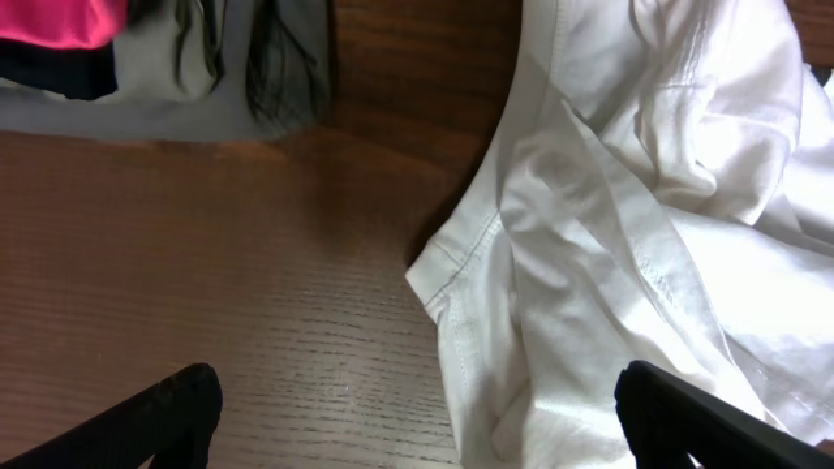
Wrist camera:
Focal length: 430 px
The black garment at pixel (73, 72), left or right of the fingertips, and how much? Left by 10.9 centimeters.
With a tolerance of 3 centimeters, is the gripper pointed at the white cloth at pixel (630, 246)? No.
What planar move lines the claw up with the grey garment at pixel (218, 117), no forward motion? Left by 7.9 centimeters / up by 4.1 centimeters.
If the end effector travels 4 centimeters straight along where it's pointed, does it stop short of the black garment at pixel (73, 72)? Yes.
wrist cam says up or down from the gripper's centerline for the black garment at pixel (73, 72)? Up.
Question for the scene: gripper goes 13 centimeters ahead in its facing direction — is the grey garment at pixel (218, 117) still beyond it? No.
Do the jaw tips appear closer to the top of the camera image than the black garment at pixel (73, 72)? No.
